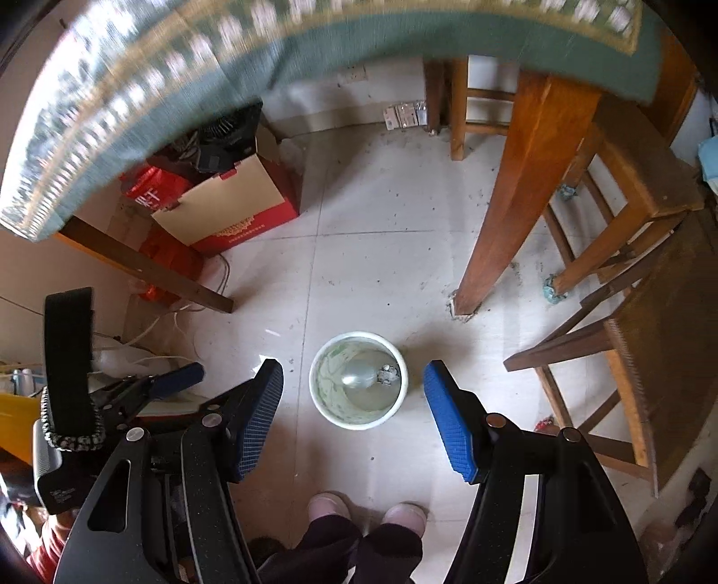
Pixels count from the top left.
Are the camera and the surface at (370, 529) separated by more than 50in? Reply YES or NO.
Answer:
NO
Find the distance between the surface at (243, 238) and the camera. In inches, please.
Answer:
approximately 33.3in
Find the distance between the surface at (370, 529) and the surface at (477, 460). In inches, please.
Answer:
approximately 28.2in
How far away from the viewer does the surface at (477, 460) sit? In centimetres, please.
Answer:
approximately 6.4cm
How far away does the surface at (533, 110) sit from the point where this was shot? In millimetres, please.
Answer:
approximately 116mm
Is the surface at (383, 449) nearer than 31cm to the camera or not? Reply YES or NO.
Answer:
NO
